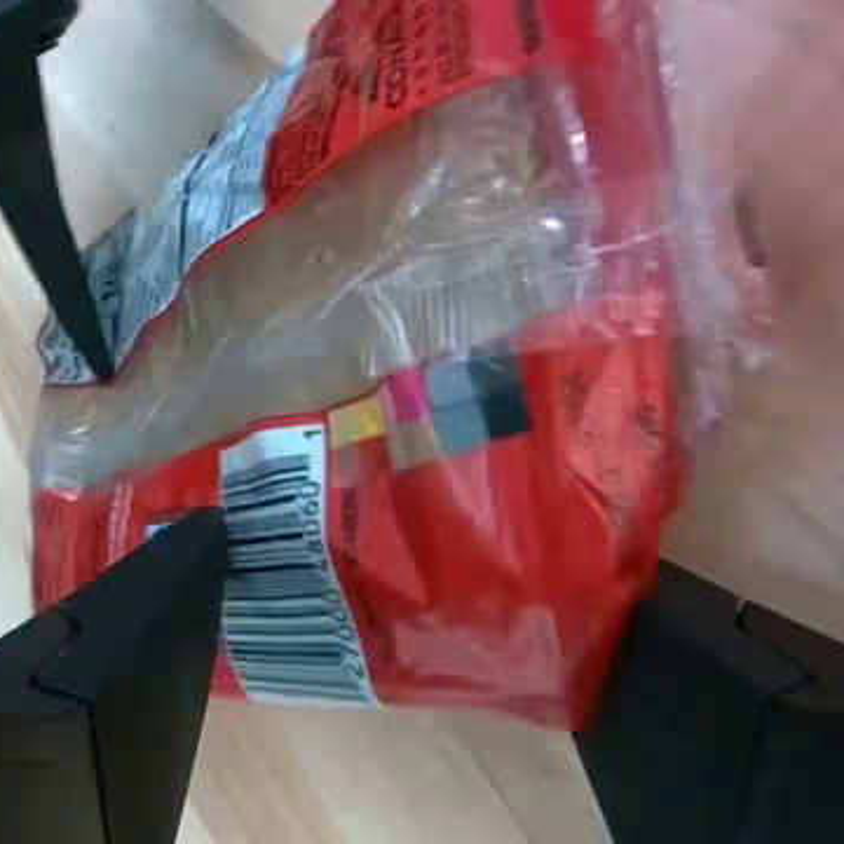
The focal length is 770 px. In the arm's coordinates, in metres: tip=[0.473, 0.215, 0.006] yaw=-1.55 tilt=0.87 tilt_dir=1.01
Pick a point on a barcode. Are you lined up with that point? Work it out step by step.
Barcode: pixel (273, 507)
Spot straight below the gripper: (390, 551)
Gap right in the image: about -0.007 m
Gap up in the image: about 0.006 m
Image right, in the arm's axes = (cos(yaw), sin(yaw)) = (cos(-1.55), sin(-1.55)) = (0.021, -1.000)
Image up, in the arm's axes = (-sin(yaw), cos(yaw)) = (1.000, 0.021)
Move = gap right * image right + gap up * image up = -0.007 * (0.021, -1.000) + 0.006 * (1.000, 0.021) = (0.006, 0.007) m
Target = tip + move = (0.473, 0.215) + (0.006, 0.007) = (0.479, 0.222) m
Distance to move = sqrt(0.006^2 + 0.007^2) = 0.009 m
Lined up (within 0.02 m)? 0.009 < 0.02, so yes
